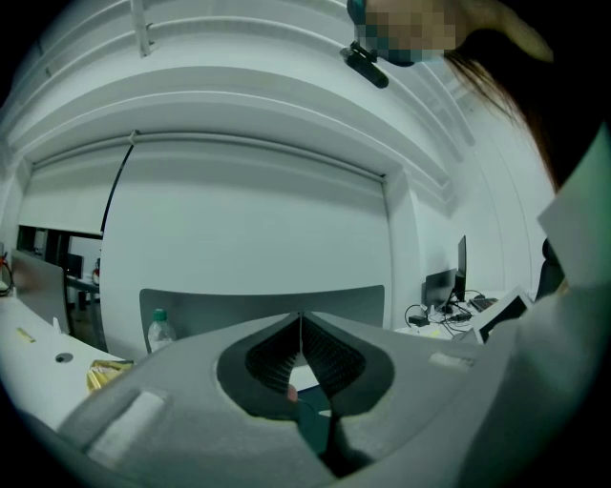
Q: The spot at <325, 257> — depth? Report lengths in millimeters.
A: 771 millimeters
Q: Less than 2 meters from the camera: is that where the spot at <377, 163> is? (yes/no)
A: Yes
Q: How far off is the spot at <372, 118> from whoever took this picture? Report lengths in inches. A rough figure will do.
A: 29 inches
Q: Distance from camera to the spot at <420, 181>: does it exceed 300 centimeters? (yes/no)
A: No
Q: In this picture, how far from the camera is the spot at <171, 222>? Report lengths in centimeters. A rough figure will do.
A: 52 centimeters
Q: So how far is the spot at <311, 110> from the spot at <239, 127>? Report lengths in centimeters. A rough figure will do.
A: 44 centimeters
